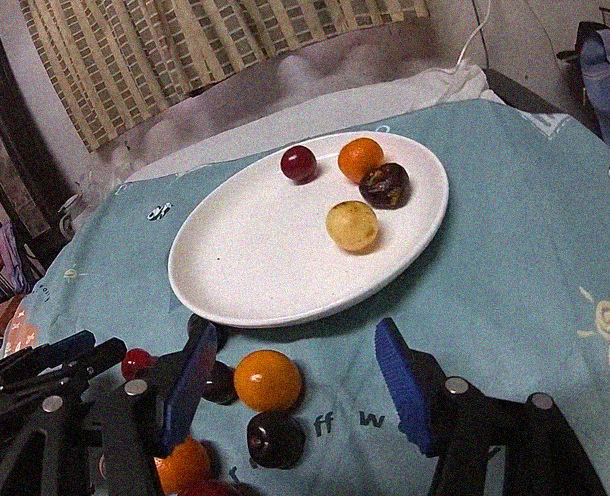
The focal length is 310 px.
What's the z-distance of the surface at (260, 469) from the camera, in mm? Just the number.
140

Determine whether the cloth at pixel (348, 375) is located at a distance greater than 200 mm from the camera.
no

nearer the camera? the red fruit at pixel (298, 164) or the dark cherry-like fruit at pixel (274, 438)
dark cherry-like fruit

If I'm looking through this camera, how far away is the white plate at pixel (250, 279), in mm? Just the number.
256

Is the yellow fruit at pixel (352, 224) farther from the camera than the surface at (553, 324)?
yes

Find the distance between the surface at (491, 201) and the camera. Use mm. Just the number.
202

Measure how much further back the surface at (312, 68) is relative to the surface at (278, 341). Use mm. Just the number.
739

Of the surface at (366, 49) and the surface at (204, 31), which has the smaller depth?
surface at (204, 31)

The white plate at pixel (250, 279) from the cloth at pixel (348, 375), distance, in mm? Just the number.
123

